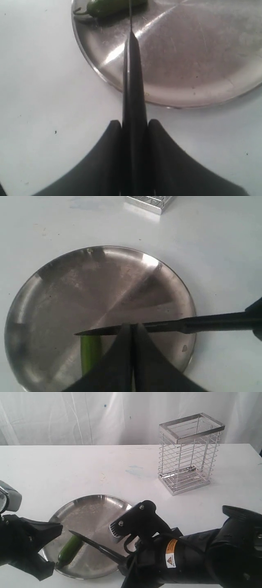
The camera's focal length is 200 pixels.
With the gripper as reference, the vegetable at (91, 350) sits to the left.
The distance from the camera to the vegetable at (91, 350) comes out to 246 millimeters.
According to the wrist camera, the vegetable at (91, 350) sits relative to the claw's center line at 89 millimeters down.
